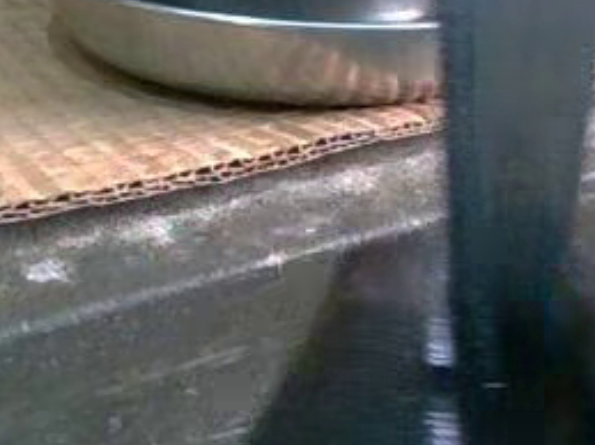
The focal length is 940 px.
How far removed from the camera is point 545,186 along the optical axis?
0.236 feet

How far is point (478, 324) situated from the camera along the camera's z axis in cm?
7.8

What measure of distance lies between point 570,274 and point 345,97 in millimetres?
182

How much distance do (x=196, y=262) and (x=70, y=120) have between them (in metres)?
0.067

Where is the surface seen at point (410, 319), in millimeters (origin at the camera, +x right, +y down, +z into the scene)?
(9, 8, 76)

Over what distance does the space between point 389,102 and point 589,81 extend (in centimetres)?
19.9

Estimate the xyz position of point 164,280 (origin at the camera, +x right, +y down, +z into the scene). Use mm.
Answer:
(-27, 12, 198)

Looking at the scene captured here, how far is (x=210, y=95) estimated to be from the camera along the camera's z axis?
270 millimetres

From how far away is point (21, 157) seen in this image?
223 millimetres

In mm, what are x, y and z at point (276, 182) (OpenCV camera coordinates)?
(-5, -10, 234)

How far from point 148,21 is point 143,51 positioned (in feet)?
0.046

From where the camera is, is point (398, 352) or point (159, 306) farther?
point (159, 306)

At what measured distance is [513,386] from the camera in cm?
8.1

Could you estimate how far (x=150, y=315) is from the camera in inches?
7.72

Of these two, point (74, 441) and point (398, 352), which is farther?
point (74, 441)

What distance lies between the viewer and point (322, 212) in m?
0.226

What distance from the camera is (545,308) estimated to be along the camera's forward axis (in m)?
0.078

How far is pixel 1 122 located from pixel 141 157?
4.3 centimetres

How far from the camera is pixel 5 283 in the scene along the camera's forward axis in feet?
0.632
